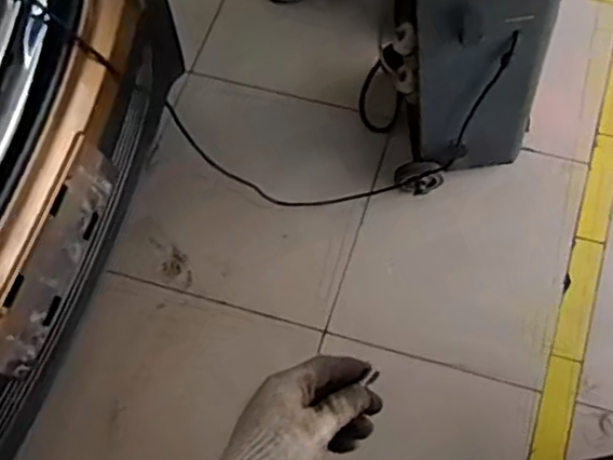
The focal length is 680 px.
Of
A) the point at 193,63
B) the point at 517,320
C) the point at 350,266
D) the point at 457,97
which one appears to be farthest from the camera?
the point at 193,63

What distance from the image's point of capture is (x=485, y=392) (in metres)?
1.440

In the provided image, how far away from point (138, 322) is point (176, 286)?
11.8 centimetres

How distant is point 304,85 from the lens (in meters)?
2.022

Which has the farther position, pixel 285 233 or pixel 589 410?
pixel 285 233

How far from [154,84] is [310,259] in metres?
0.583

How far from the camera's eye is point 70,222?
109.8 cm

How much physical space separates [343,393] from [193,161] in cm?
122.9

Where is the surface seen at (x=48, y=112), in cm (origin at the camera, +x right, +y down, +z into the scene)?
(-36.0, -16.5, 102.1)

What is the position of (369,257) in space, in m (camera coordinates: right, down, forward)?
(0.157, 0.067, 1.663)

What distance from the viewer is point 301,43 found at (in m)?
1.989

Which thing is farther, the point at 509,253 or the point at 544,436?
the point at 509,253

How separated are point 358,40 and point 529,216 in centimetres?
76.0

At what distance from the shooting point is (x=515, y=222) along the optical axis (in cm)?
155.1

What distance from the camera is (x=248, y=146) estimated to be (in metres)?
1.715

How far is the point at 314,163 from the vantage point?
172.1 cm

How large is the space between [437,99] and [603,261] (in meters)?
0.611

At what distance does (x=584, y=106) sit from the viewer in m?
1.683

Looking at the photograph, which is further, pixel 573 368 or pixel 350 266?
pixel 350 266

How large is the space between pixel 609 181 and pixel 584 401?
0.555m

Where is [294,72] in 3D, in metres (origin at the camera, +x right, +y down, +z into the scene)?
(-0.032, -0.459, 2.013)

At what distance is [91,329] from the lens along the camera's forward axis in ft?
5.478

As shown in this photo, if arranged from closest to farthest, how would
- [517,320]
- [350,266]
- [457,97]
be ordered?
[457,97], [517,320], [350,266]
